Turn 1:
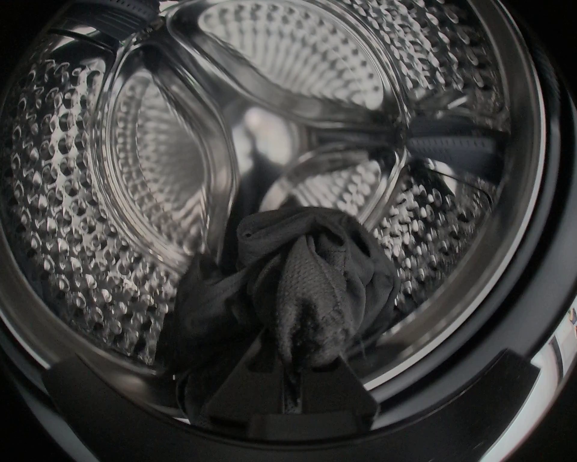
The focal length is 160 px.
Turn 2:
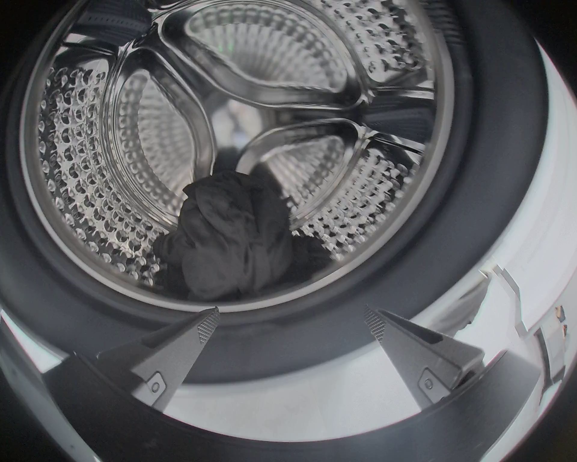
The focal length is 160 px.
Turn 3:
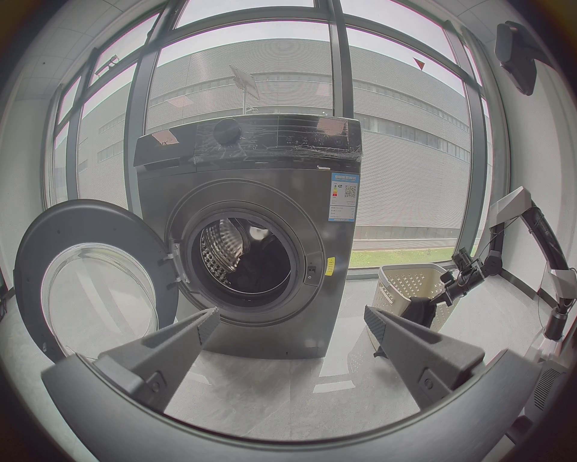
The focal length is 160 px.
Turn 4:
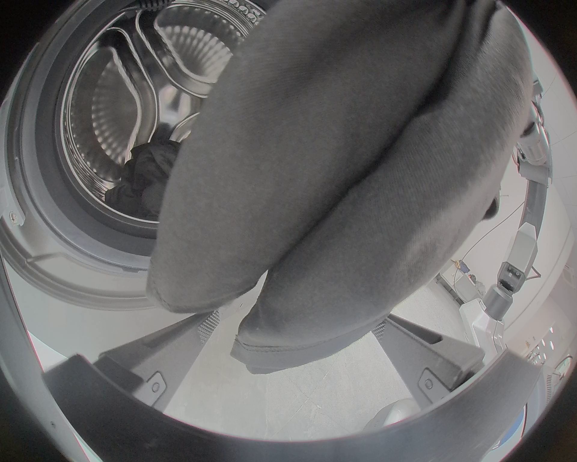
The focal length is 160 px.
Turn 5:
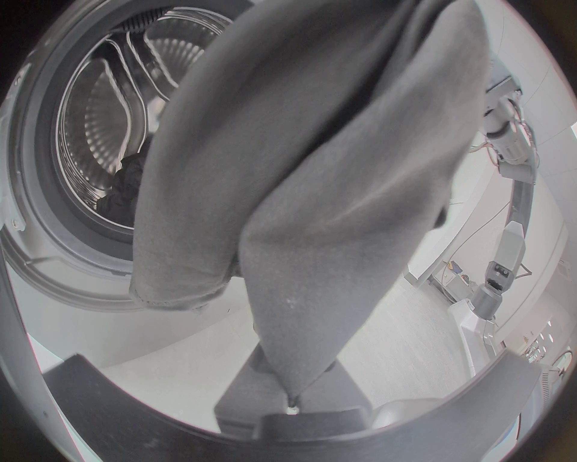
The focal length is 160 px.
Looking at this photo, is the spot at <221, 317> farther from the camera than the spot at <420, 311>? No
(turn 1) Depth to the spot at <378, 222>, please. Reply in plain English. It's 27.9 cm away.
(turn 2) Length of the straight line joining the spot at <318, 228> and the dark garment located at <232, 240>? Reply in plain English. It comes to 21.7 cm.
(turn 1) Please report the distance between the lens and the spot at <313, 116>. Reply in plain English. About 16.3 cm.
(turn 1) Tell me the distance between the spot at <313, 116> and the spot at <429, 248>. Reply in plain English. My estimate is 25.0 cm.
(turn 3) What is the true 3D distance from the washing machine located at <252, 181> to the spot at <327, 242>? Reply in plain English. Estimated: 22.2 cm.
